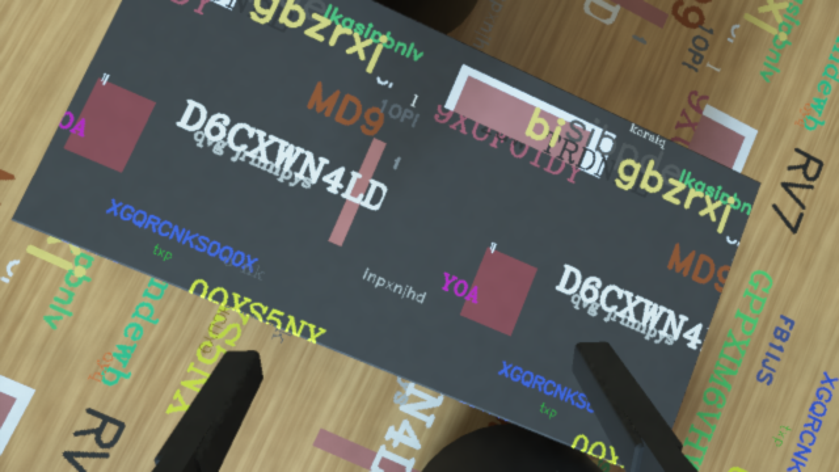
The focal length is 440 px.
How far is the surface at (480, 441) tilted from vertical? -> 0°.
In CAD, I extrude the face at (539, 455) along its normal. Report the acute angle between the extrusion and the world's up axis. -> 90°.
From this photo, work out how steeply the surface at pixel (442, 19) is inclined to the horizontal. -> 86°.
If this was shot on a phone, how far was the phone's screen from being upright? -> 84°.
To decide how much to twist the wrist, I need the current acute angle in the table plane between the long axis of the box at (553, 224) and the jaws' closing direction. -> 24°.
